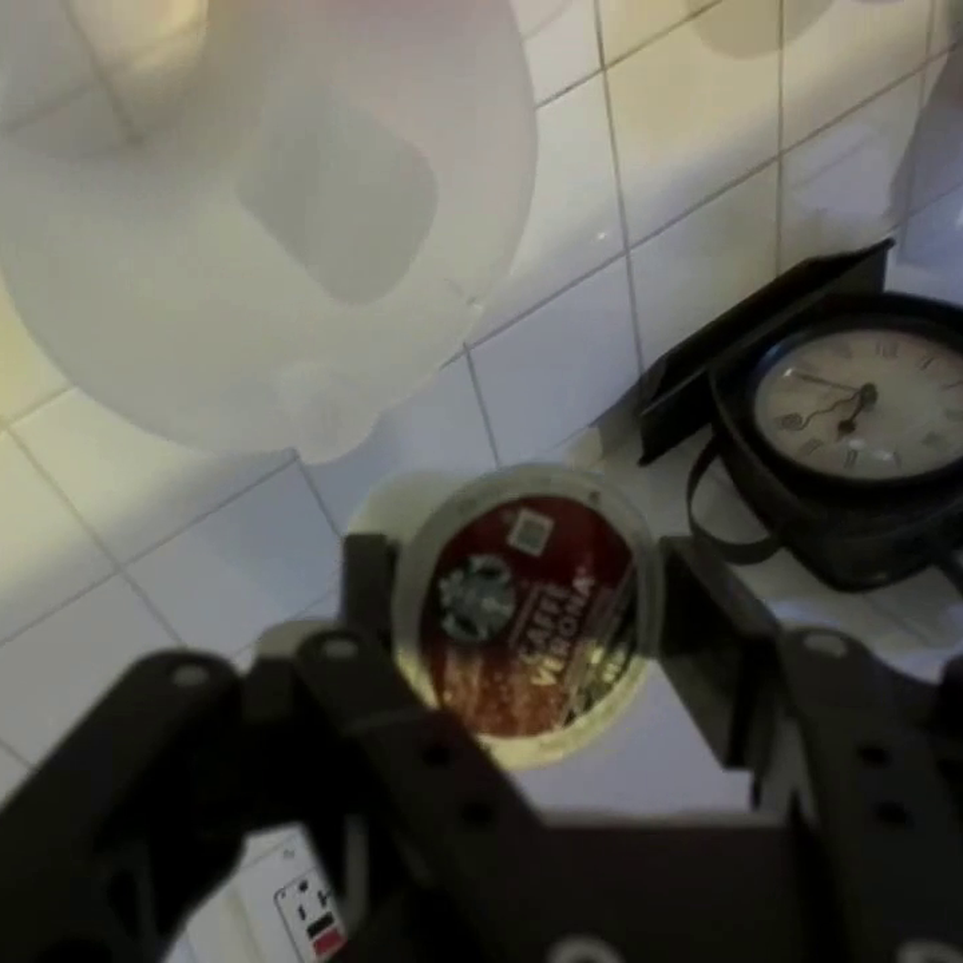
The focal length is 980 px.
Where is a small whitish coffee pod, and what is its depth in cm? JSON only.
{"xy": [528, 573], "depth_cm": 15.6}
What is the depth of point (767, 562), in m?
0.619
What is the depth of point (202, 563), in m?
0.548
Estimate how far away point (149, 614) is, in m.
0.552
